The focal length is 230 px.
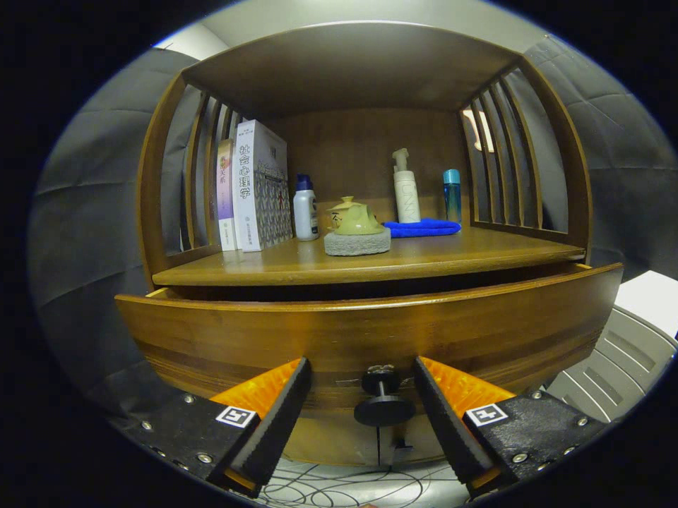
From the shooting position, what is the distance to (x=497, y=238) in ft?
0.910

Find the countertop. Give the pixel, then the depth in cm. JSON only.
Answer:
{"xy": [368, 261], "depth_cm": 21.3}

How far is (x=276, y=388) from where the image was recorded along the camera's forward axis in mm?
101

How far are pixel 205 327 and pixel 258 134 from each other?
1.125 ft

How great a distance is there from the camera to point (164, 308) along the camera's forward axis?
0.478ft

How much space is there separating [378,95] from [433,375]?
57.5cm

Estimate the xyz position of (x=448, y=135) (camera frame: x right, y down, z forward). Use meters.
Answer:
(0.264, -0.349, 0.461)

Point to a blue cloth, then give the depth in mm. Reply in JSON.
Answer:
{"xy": [422, 227], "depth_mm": 354}

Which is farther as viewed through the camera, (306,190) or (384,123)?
(384,123)

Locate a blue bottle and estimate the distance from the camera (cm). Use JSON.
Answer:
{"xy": [453, 195], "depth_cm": 40.4}

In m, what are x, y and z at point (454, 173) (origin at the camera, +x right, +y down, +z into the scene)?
(0.222, -0.185, 0.389)

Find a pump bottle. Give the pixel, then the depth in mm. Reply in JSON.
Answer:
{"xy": [406, 189], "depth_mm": 423}

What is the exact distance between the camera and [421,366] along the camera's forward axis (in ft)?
0.379

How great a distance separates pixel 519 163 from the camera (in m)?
0.270

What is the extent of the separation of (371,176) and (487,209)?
28.1 cm

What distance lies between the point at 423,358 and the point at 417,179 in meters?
0.481

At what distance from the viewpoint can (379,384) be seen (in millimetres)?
123

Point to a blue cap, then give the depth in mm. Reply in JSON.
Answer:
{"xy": [305, 183], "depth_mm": 403}

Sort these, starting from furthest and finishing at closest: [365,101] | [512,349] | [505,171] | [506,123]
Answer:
[365,101]
[505,171]
[506,123]
[512,349]

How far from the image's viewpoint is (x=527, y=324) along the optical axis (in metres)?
0.120

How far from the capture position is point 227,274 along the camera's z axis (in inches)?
8.16

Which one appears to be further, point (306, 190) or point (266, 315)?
point (306, 190)
